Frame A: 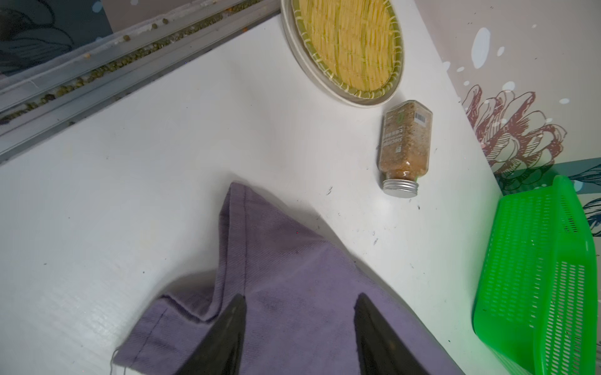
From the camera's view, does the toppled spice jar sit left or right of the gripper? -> Right.
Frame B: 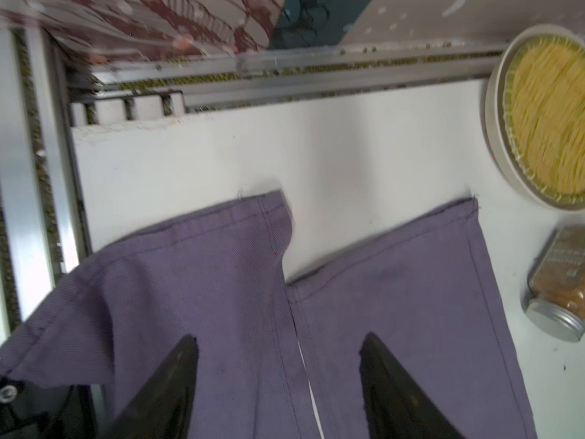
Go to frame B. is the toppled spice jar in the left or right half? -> Right.
